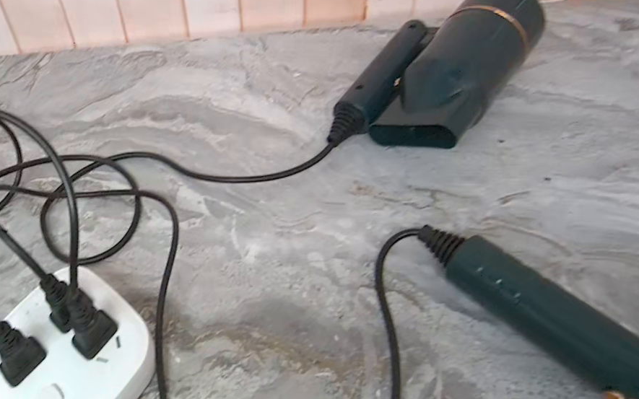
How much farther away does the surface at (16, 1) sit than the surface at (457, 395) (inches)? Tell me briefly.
By about 6.8 inches.
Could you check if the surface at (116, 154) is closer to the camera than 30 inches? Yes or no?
Yes.
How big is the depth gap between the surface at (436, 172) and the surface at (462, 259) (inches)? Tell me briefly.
3.0 inches behind.
